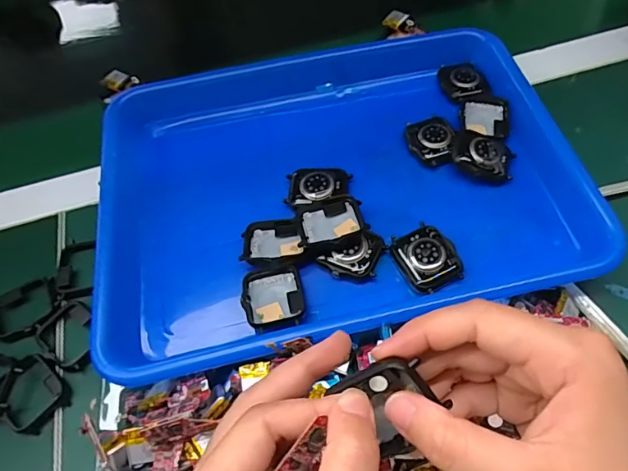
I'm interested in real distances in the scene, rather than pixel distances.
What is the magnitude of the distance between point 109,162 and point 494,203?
0.278 metres

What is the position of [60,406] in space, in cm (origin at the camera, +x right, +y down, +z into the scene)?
(-15.7, 10.6, 31.0)

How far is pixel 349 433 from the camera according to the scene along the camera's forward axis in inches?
6.40

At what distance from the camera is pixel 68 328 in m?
0.338

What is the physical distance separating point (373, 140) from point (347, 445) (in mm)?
266

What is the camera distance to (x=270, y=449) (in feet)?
0.566

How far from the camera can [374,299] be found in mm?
302

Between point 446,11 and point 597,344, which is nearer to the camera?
point 597,344

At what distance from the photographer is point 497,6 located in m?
1.709

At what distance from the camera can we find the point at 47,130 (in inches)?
34.81

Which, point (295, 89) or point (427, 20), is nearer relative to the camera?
point (295, 89)

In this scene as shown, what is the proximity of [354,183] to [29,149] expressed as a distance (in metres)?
0.719

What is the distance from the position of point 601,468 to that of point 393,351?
0.077m

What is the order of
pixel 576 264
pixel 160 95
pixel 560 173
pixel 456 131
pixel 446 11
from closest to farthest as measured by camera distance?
pixel 576 264
pixel 560 173
pixel 456 131
pixel 160 95
pixel 446 11

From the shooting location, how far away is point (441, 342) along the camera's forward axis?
17.7 cm

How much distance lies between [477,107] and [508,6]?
5.168 ft

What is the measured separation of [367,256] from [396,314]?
43mm

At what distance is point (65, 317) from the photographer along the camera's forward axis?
339 millimetres

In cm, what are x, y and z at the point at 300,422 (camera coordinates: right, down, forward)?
(-0.5, 6.9, 17.7)

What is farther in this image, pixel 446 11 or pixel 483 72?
pixel 446 11

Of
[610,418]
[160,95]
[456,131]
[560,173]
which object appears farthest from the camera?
[160,95]

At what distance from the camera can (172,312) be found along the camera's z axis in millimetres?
317

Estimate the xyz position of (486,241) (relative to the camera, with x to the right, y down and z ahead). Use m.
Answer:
(0.116, 0.004, 0.316)
